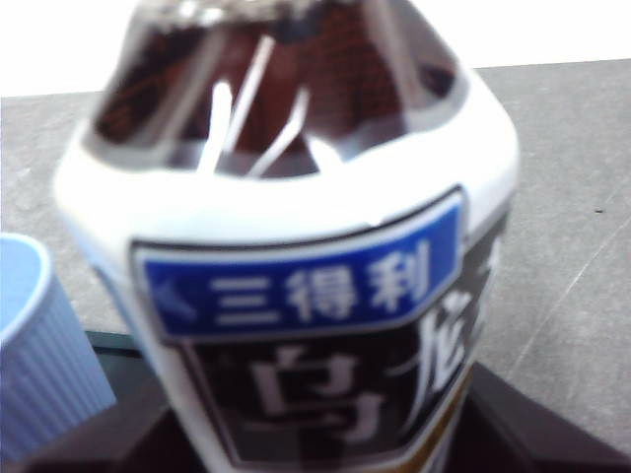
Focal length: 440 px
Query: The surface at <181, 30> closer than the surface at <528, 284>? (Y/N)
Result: Y
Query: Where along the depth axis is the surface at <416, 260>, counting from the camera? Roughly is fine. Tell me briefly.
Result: 7 cm or so.
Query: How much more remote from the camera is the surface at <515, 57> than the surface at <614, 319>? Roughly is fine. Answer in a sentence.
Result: My estimate is 28 cm.
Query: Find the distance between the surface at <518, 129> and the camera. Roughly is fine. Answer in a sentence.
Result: The surface at <518, 129> sits about 41 cm away.
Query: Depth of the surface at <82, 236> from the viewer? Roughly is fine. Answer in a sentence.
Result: I'd estimate 7 cm.
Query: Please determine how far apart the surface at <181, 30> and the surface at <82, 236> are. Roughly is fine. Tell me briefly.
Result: Somewhere around 4 cm.
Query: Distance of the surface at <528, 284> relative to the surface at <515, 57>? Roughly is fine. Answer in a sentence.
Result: It's about 36 cm.
